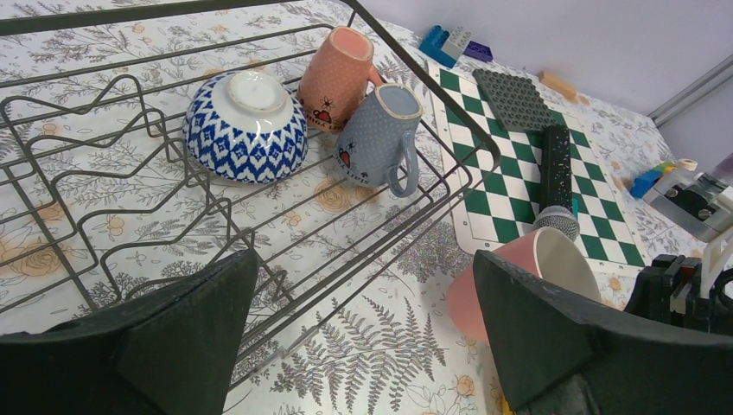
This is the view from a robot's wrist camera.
| the grey mug at pixel (378, 134) from gripper fingertips | 198mm |
| fingertips → the blue patterned bowl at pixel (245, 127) | 206mm |
| fingertips → the pink mug at pixel (338, 78) | 246mm |
